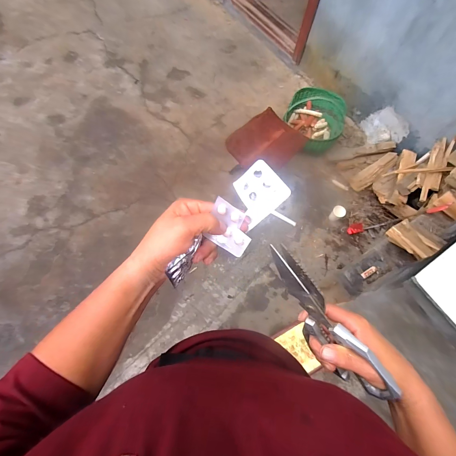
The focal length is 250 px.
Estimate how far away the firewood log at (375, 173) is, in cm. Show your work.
Endpoints: (350, 187), (397, 155)
True size ≈ 35.3 cm
Size in the image = √((397 - 350)² + (187 - 155)²) = 57 px
Depth = focal length × true size / size in the image = 250 × 35.3 / 57 = 154.8 cm
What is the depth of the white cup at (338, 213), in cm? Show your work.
Endpoints: (330, 213), (346, 213)
True size ≈ 9.5 cm
Size in the image = 346 - 330 = 16 px
Depth = focal length × true size / size in the image = 250 × 9.5 / 16 = 148.4 cm
